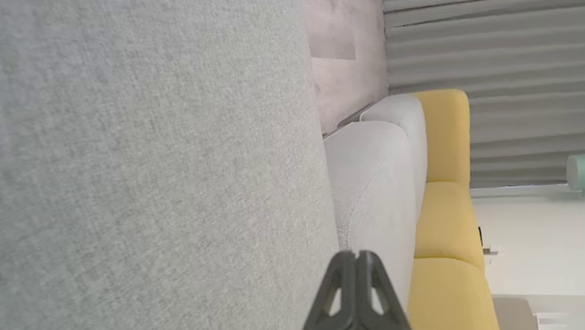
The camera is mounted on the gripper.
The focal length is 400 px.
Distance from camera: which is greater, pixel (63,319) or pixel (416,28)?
pixel (416,28)

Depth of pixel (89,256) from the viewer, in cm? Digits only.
14.1

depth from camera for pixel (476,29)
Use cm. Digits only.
329.7

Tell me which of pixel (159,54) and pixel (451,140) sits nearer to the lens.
pixel (159,54)

